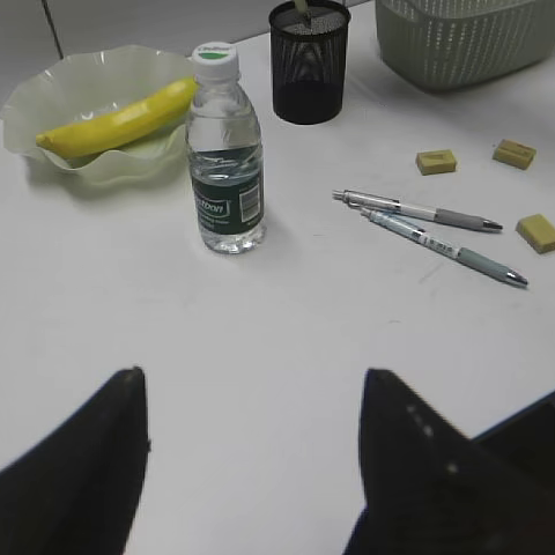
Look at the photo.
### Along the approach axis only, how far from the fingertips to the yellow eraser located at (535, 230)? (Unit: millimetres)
About 353 millimetres, forward only.

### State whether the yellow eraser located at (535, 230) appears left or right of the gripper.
Right!

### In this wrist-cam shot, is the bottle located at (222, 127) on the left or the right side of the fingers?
I'm going with left.

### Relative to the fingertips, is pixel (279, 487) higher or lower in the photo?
Pixel (279, 487) is lower in the photo.

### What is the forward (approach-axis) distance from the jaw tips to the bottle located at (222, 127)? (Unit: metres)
It's 0.318 metres.

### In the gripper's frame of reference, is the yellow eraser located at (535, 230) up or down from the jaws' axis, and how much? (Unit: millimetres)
Shift 79 millimetres down.

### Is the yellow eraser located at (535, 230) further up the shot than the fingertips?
Yes.

